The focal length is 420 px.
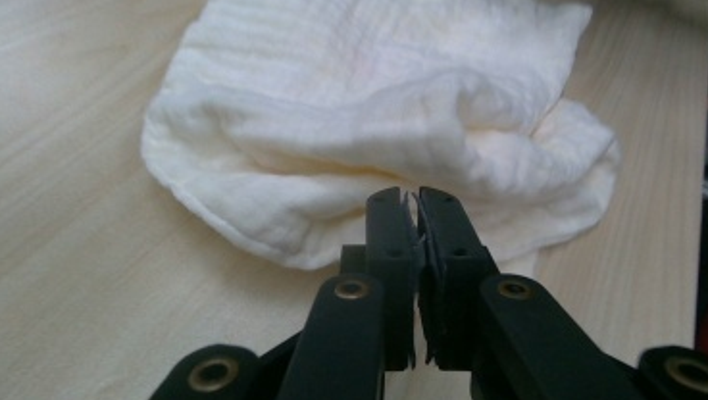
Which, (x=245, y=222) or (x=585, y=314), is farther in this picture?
(x=585, y=314)

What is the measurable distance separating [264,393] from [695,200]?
0.680 ft

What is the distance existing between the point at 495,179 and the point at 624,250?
0.233 ft

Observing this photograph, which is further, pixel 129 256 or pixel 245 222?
pixel 129 256

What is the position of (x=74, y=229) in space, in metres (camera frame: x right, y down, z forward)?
(-0.084, 0.009, 0.128)

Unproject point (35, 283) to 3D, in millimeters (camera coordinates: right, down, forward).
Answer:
(-88, 23, 118)

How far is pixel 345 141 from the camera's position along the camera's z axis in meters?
0.104

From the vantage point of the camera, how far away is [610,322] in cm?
14.0

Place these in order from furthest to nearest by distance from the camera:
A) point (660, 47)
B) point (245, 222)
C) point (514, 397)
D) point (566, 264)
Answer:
point (660, 47), point (566, 264), point (245, 222), point (514, 397)

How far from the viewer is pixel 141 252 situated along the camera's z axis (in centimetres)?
12.8

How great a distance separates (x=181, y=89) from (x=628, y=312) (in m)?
0.167

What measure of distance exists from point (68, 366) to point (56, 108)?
0.090 m

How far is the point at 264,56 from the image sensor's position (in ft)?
0.474

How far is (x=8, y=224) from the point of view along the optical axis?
0.412ft

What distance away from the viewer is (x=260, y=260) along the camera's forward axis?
0.436 feet

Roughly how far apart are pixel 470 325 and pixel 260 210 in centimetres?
5.3

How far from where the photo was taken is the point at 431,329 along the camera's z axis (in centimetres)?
8.0

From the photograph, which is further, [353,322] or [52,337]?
[52,337]

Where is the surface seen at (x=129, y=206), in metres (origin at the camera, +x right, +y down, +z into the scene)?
(-0.071, 0.002, 0.134)

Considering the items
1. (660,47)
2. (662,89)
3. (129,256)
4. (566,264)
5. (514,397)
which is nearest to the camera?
(514,397)

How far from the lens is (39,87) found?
152 millimetres

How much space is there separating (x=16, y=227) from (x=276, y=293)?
0.256 feet

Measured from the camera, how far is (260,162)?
0.362ft
